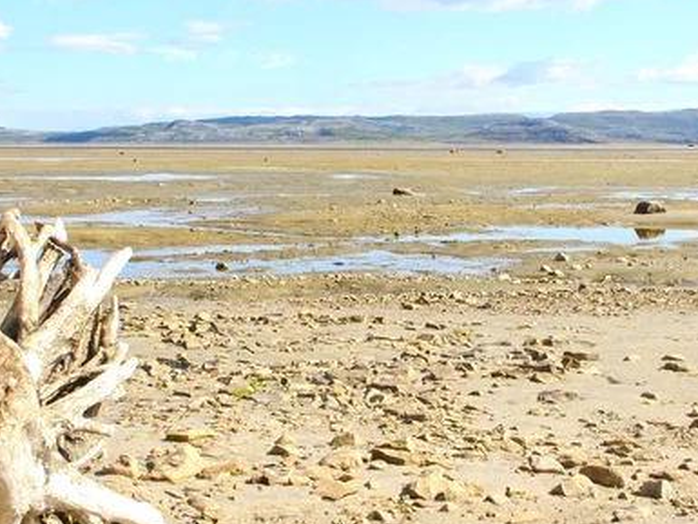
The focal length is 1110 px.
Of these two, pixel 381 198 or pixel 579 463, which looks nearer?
pixel 579 463

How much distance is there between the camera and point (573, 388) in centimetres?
1072

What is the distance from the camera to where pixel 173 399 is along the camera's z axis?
993 centimetres

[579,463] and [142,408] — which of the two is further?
[142,408]

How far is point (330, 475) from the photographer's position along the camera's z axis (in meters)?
7.53

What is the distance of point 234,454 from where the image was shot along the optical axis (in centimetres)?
814

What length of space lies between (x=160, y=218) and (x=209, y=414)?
2184 centimetres

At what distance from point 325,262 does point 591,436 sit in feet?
43.7

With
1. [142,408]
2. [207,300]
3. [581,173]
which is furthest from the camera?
[581,173]

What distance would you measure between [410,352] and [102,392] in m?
6.97

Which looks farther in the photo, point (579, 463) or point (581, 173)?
point (581, 173)

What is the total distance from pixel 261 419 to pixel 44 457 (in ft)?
15.7

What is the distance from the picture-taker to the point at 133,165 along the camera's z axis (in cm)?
6960

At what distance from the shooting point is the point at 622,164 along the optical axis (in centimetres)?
7498

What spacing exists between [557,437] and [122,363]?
4.30m

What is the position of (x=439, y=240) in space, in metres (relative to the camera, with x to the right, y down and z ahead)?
(2.10, -0.51, 25.84)

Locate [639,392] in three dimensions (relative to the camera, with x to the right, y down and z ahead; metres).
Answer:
(2.77, 1.25, 10.70)

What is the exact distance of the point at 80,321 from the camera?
18.6 ft

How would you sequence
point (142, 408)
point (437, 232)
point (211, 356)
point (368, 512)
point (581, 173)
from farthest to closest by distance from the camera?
point (581, 173) > point (437, 232) > point (211, 356) > point (142, 408) > point (368, 512)

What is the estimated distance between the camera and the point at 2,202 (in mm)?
37568

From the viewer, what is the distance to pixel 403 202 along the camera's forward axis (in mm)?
36428

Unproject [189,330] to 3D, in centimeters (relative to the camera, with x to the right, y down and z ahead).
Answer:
(-192, 83, 1323)

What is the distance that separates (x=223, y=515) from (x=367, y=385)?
398 centimetres
